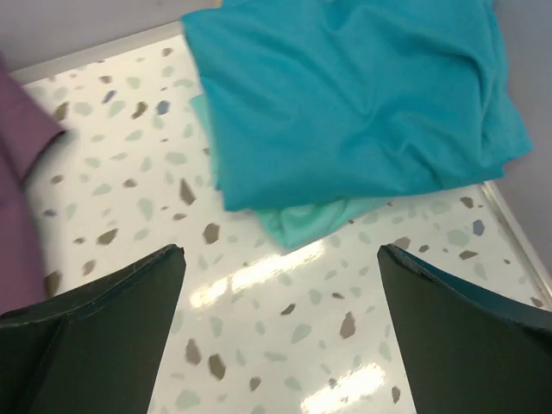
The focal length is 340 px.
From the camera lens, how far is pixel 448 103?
0.256 metres

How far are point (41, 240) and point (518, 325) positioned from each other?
34.3 cm

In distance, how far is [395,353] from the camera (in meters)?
0.292

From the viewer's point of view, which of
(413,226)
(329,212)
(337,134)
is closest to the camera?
(337,134)

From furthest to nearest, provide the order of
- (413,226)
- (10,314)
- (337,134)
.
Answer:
1. (413,226)
2. (337,134)
3. (10,314)

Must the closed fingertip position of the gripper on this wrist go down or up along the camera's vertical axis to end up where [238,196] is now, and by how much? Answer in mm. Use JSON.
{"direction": "up", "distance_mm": 30}

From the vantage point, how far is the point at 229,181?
263mm

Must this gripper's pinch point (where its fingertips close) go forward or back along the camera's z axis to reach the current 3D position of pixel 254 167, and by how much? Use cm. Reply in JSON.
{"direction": "forward", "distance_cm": 10.8}

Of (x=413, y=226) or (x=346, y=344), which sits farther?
(x=413, y=226)

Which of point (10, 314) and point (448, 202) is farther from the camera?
point (448, 202)

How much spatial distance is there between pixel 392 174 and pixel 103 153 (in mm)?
261

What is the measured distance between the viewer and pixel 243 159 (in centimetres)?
25.8

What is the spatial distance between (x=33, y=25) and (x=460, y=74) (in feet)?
1.235

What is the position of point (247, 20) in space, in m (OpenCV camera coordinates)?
(-0.027, -0.148, 0.259)

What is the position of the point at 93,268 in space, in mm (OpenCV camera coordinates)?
(-164, 49, 291)

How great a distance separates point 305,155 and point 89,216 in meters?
0.202

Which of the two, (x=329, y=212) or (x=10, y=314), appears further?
(x=329, y=212)

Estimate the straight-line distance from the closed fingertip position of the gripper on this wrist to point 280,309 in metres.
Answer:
0.159

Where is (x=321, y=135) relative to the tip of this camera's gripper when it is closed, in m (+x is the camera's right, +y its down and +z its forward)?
(0.030, -0.075, 0.106)

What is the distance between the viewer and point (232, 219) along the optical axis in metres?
0.310

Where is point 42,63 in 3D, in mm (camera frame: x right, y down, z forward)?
(-241, -149, 336)

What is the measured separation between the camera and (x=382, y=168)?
0.847 feet

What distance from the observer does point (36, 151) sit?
290 millimetres

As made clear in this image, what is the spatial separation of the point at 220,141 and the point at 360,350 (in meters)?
0.210

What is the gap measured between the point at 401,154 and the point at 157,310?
8.18 inches

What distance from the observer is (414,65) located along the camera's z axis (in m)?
0.265

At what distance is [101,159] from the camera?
31.5cm
